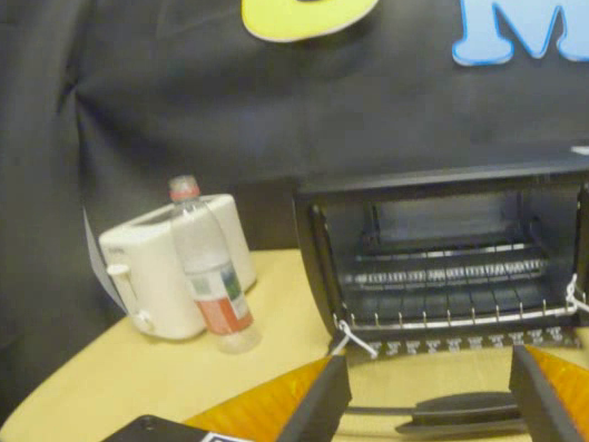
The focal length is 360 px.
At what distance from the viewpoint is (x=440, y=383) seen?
0.293 metres

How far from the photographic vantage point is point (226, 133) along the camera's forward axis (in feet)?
2.380

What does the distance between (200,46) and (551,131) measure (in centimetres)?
75.4

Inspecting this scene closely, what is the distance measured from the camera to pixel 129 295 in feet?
1.532

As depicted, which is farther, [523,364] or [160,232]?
[160,232]

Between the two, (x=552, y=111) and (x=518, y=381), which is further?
(x=552, y=111)

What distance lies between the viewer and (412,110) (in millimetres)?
591

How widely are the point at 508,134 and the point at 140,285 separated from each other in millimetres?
655

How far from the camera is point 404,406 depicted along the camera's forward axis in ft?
0.911

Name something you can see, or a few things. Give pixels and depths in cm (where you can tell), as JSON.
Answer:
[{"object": "electric oven", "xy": [472, 248]}, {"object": "door handle", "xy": [461, 408], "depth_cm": 23.1}, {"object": "plastic bottle", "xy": [210, 282], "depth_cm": 40.0}, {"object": "white toaster", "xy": [156, 282], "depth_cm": 44.9}]

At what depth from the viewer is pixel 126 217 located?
2.935 feet

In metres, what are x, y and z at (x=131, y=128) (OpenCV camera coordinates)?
(-0.423, -0.239, 0.799)

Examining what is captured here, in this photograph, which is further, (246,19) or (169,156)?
(169,156)

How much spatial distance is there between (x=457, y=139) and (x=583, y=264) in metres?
0.383

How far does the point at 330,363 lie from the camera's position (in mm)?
143

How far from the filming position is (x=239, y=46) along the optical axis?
658 mm

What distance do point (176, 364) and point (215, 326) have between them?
97 millimetres

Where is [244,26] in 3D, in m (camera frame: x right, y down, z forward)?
(-0.141, -0.449, 0.648)
